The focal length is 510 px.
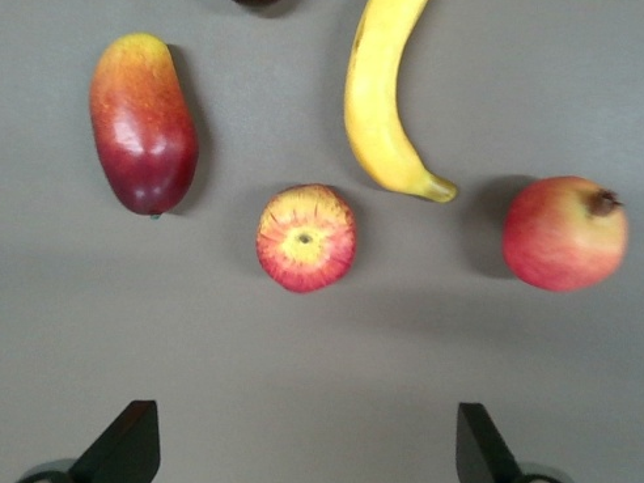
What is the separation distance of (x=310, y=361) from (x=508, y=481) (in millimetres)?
309

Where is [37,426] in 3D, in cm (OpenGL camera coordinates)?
(-24.3, -15.8, -43.9)

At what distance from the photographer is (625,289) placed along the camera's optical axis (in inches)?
15.28

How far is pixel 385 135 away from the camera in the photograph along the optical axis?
1.123 feet

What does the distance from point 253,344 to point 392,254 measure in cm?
13.4

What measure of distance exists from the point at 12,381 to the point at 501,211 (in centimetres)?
42.4

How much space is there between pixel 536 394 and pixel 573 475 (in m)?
0.084

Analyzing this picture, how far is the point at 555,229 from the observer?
1.021ft

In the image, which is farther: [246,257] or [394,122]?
[246,257]

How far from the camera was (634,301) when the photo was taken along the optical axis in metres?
0.389

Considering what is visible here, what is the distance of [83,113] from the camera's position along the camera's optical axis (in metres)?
0.386

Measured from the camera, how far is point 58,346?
424 millimetres

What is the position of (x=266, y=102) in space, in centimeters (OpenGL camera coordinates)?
(-4.1, 10.3, -37.7)

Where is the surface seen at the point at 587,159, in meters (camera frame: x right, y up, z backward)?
(0.199, 0.062, -0.371)

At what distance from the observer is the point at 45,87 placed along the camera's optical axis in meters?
0.383

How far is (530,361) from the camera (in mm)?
404

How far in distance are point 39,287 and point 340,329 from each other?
24.5 cm

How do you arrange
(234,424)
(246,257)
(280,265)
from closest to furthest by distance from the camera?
(280,265) < (246,257) < (234,424)

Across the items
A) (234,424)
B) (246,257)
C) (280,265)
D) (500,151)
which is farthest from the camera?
(234,424)

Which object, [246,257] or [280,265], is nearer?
[280,265]

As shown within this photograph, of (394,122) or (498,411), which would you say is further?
(498,411)

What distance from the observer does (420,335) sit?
40.5cm

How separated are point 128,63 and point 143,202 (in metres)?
0.090
